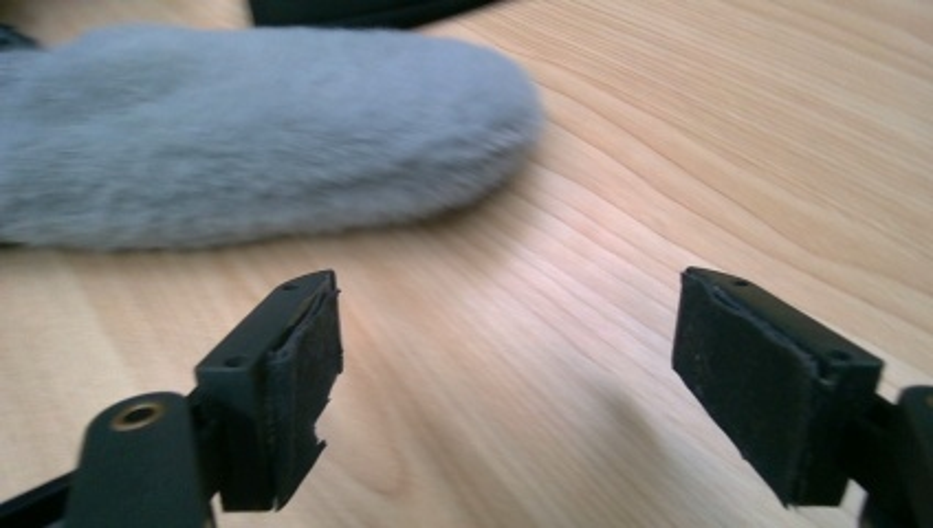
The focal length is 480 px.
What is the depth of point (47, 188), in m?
0.14
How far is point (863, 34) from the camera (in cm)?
18.1
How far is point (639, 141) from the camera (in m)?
0.16
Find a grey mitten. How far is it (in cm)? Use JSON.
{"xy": [192, 137], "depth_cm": 13.2}
